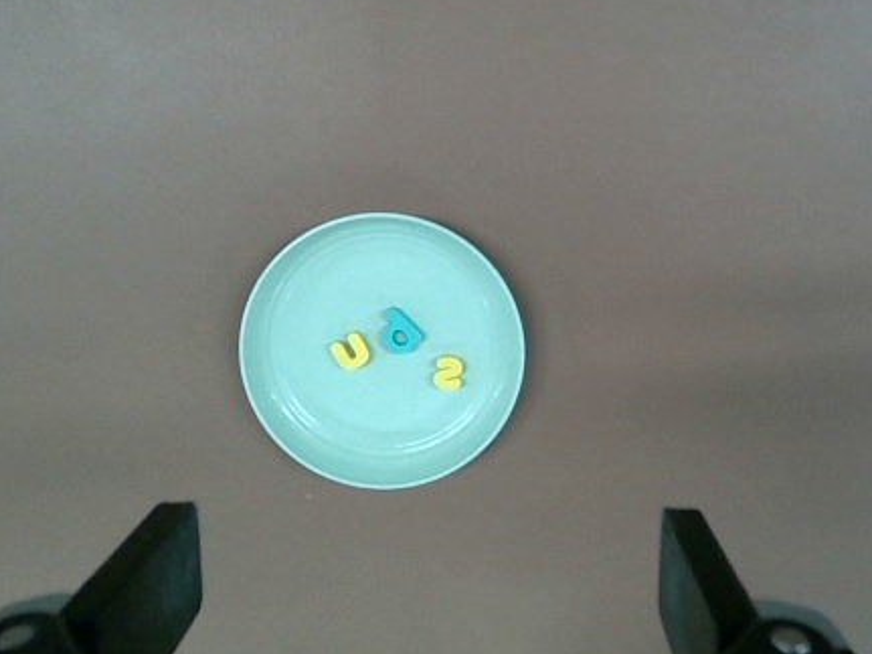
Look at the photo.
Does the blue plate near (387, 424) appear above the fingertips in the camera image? yes
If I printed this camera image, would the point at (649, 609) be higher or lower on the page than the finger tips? lower
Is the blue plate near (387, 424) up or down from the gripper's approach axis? down
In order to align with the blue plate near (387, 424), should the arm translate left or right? left
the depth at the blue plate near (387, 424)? 573 mm
